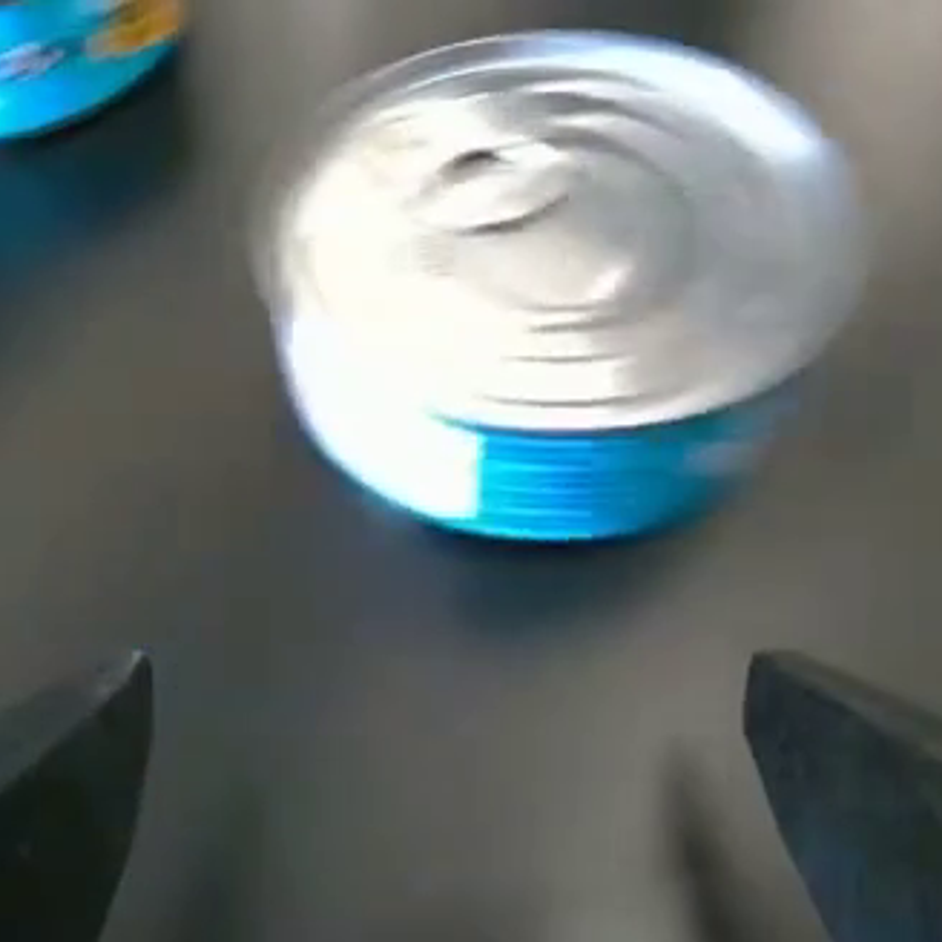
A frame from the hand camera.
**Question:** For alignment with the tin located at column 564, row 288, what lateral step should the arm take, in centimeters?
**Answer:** 1.6 centimeters right.

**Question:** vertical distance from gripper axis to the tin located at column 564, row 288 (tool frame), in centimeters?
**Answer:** 4.2 centimeters up.

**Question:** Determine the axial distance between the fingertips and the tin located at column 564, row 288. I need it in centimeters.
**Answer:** 3.5 centimeters.

